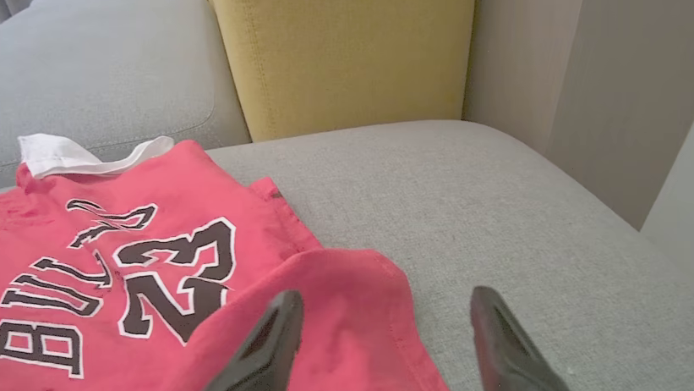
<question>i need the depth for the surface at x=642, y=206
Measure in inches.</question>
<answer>24.8 in</answer>
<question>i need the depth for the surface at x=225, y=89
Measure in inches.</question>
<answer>29.8 in</answer>
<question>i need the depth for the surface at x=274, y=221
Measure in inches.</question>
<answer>10.3 in</answer>
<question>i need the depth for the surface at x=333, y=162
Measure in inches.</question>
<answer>16.0 in</answer>
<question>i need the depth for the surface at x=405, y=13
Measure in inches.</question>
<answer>21.2 in</answer>
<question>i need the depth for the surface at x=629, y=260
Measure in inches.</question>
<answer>11.0 in</answer>
